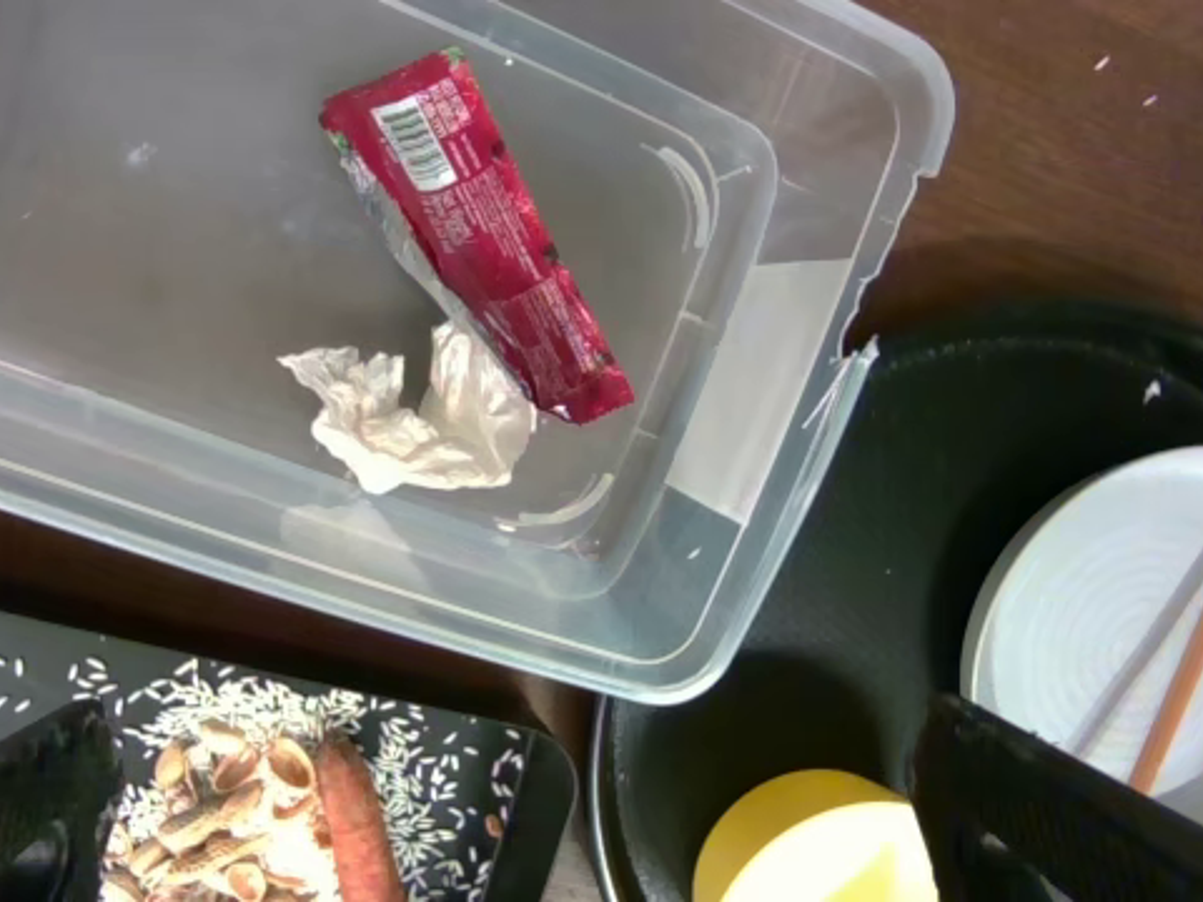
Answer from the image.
is the red wrapper thinner than 20 millimeters across
A) Yes
B) No
B)
